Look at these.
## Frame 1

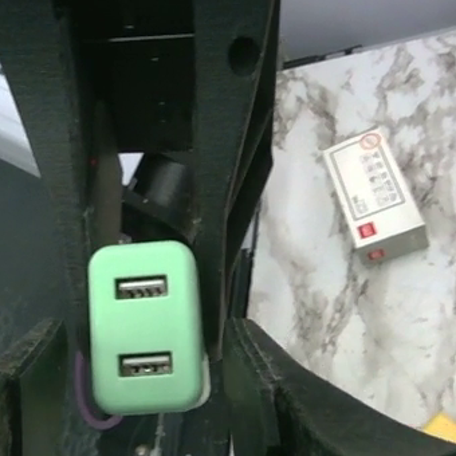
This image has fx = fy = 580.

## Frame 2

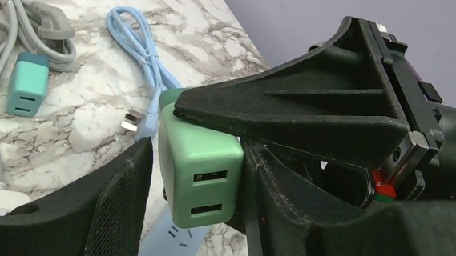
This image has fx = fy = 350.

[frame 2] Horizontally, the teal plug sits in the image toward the left.
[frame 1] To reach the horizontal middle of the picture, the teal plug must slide right.
